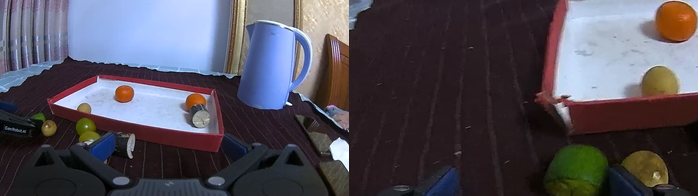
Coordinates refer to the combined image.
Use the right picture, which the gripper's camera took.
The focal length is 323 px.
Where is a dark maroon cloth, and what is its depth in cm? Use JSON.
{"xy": [429, 87], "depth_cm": 29.4}
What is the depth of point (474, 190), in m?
0.187
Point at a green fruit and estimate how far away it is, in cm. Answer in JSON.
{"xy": [575, 175], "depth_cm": 13.4}
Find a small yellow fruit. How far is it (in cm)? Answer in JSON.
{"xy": [660, 81], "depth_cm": 20.3}
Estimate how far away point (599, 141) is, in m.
0.204
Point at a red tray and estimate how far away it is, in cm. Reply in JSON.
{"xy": [687, 109], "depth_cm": 18.3}
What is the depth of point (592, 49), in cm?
29.4
